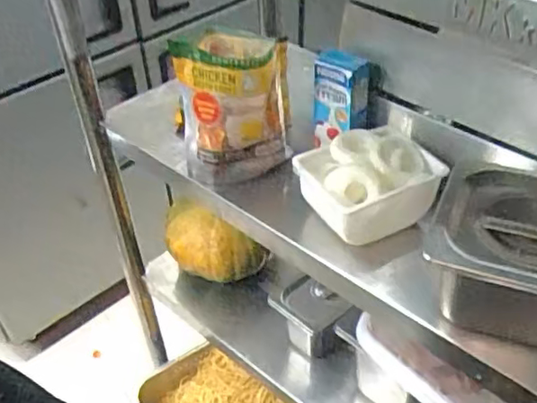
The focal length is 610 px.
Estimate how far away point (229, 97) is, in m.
0.694
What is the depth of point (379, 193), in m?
0.654
